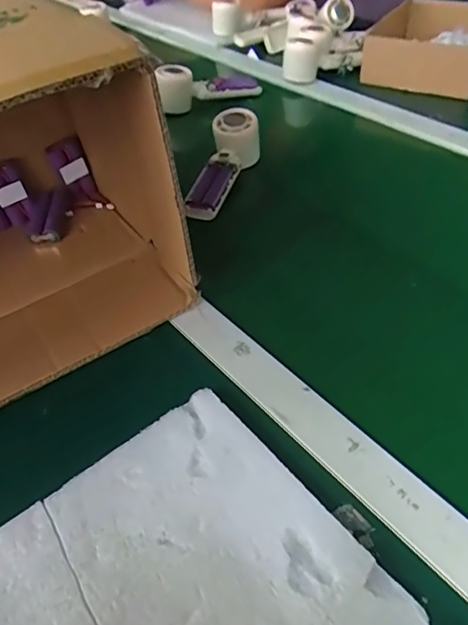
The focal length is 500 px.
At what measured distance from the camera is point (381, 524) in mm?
324

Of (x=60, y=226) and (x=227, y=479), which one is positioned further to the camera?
(x=60, y=226)

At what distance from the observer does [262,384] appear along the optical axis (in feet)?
1.330

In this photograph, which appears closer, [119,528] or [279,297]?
[119,528]

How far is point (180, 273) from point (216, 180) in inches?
6.08

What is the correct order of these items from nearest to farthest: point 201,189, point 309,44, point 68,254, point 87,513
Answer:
point 87,513, point 68,254, point 201,189, point 309,44

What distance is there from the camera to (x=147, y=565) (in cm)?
30.5

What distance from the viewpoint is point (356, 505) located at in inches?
13.11

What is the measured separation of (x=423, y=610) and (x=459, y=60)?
72.1cm

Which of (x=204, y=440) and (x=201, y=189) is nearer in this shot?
(x=204, y=440)

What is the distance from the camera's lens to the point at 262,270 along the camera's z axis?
55.6 centimetres

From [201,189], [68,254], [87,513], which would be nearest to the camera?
[87,513]

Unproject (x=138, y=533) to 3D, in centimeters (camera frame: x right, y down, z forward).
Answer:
(-6.1, 14.0, 31.8)

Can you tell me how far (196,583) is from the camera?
297 millimetres

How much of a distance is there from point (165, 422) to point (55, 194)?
1.098ft

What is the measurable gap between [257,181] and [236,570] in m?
0.475

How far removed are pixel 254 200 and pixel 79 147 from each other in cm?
21.6

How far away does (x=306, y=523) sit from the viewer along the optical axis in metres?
0.315

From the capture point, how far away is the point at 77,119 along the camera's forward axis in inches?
21.16

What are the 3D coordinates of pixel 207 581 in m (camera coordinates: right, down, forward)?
(-0.016, 0.160, 0.297)

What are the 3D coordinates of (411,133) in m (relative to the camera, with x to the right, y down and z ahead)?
(0.231, -0.233, 0.650)

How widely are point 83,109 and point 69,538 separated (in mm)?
414

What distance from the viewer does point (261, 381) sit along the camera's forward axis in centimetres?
40.7
